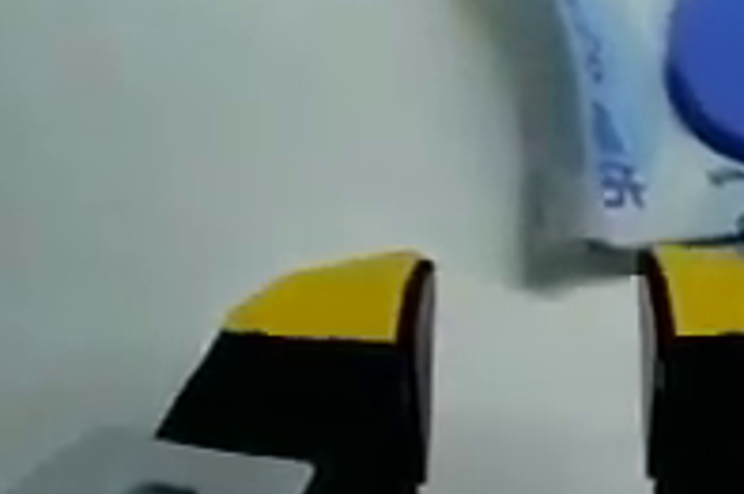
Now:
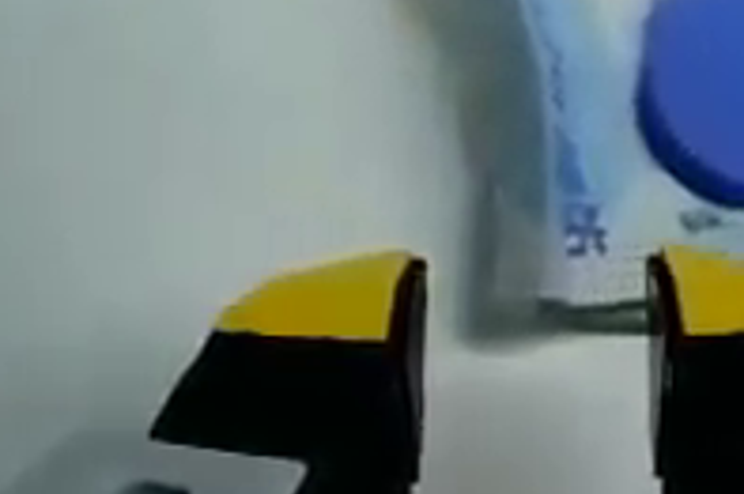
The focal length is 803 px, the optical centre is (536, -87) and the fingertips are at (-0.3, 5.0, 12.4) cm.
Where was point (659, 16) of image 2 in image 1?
[682, 4]
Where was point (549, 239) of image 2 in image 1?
[588, 193]
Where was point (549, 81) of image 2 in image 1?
[586, 61]
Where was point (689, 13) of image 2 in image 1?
out of view
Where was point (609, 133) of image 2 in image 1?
[642, 102]
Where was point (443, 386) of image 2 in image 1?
[490, 347]
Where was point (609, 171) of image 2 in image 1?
[643, 134]
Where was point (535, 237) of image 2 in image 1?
[575, 191]
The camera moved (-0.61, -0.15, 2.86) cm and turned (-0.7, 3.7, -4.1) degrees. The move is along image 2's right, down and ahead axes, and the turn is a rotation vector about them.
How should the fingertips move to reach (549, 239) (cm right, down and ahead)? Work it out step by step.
Match in image 1: (588, 193)
Lens distortion: too large to triangulate
Depth by eye ≈ 14.2 cm
Right of the camera ≈ 0.2 cm
Down from the camera ≈ 6.1 cm
Offset = (right, down, depth) - fingertips = (0.2, 6.1, 14.2) - (-0.3, 5.0, 12.4) = (0.5, 1.1, 1.8) cm
Would closing now pinch that exact spot? no
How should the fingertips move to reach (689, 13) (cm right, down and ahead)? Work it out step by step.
Match in image 1: out of view, so can't triangulate
Depth by eye ≈ 21.4 cm
Right of the camera = (x - centre x) × depth / focal length = (689 - 536) × 21.4 / 803 = 4.1 cm
Down from the camera = (y - centre y) × depth / focal length = (13 - (-87)) × 21.4 / 803 = 2.7 cm
Offset = (right, down, depth) - fingertips = (4.1, 2.7, 21.4) - (-0.3, 5.0, 12.4) = (4.4, -2.3, 9.0) cm
Would closing now pinch that exact spot? no
